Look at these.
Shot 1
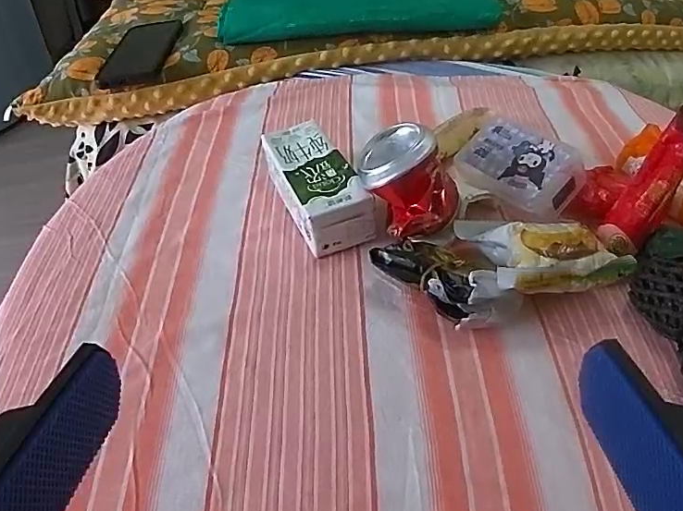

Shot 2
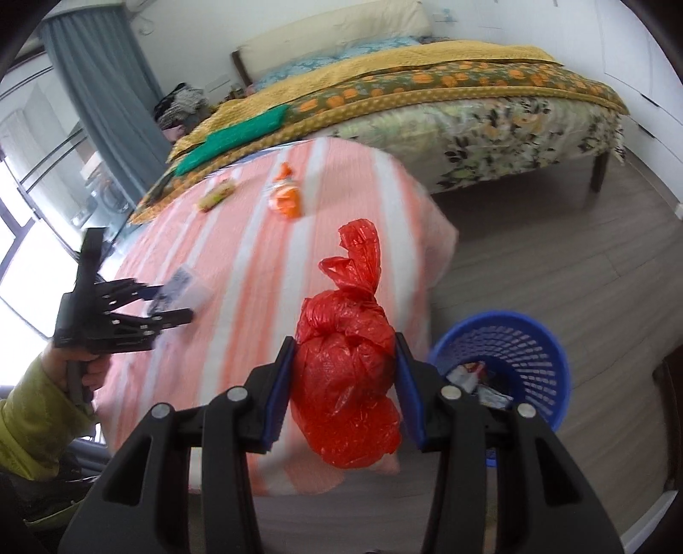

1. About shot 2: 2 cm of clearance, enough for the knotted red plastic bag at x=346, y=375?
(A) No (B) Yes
A
